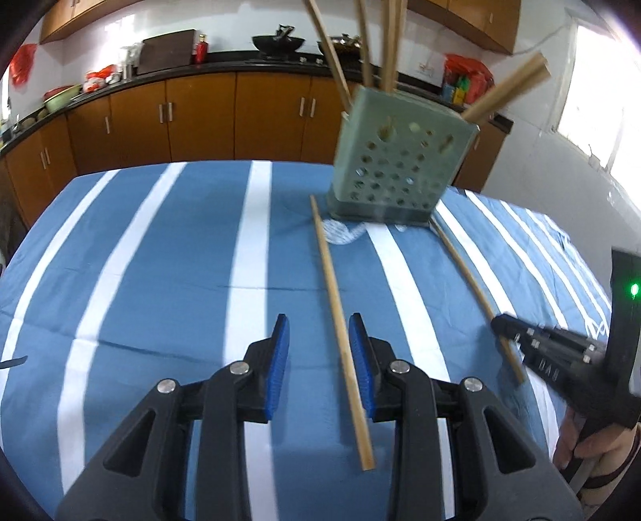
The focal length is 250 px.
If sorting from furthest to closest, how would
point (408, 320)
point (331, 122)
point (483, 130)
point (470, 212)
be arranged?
point (483, 130)
point (331, 122)
point (470, 212)
point (408, 320)

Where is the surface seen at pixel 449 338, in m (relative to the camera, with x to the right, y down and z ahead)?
(0.109, 0.065, 0.180)

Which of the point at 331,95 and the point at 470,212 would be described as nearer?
the point at 470,212

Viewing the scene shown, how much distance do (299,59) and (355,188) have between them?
53.23 inches

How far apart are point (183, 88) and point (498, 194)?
2.271m

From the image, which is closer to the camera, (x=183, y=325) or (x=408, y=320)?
(x=183, y=325)

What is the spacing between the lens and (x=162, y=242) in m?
0.200

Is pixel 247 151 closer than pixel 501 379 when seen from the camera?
No

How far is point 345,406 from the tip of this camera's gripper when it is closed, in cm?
5.8

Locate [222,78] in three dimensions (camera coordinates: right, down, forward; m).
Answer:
(-0.481, -0.902, 0.895)

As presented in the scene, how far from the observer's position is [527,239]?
35.1 cm

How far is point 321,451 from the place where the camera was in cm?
11.2

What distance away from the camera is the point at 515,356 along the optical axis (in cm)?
16.7

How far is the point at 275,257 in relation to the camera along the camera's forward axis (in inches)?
8.31

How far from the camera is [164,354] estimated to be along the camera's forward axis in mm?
132

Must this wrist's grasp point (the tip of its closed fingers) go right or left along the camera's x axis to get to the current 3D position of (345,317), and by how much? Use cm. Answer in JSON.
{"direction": "right", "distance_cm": 2.0}

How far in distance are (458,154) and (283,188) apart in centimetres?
20.8

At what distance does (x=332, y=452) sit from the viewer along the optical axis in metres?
0.112

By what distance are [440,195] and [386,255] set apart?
0.345ft

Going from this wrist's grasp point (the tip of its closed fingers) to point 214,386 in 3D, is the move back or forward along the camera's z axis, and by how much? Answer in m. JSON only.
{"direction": "back", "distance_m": 0.065}

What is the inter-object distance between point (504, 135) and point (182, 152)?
2.257 meters

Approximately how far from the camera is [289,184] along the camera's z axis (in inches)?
11.88

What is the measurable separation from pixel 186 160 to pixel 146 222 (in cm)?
124.0

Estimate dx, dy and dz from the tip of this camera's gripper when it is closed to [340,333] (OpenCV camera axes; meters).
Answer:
(0.014, 0.016, 0.037)

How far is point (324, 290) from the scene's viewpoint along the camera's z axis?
0.642 ft

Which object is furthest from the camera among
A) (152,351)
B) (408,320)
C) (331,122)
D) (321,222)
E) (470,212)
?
(331,122)

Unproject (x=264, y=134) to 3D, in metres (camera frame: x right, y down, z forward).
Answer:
(-0.299, -0.687, 1.179)
